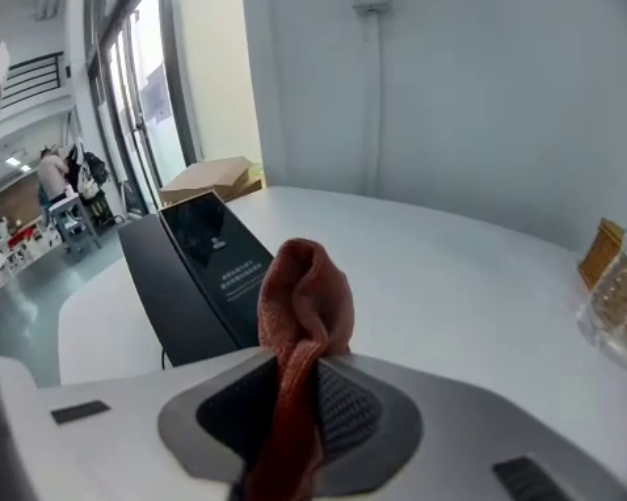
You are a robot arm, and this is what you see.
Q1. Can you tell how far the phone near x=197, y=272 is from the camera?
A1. I'd say 5.7 in.

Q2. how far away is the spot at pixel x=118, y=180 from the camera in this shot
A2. I'd say 82.5 in.

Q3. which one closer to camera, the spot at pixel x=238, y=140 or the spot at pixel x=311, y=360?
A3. Pretty sure it's the spot at pixel x=311, y=360.

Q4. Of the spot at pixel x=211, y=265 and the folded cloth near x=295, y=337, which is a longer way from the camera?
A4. the spot at pixel x=211, y=265

